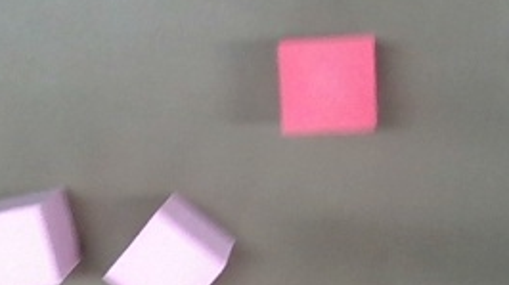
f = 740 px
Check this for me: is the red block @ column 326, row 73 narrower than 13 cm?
Yes.

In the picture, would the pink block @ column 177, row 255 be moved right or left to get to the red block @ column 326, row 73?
Right.

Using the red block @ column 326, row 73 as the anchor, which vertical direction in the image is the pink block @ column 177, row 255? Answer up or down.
Down.

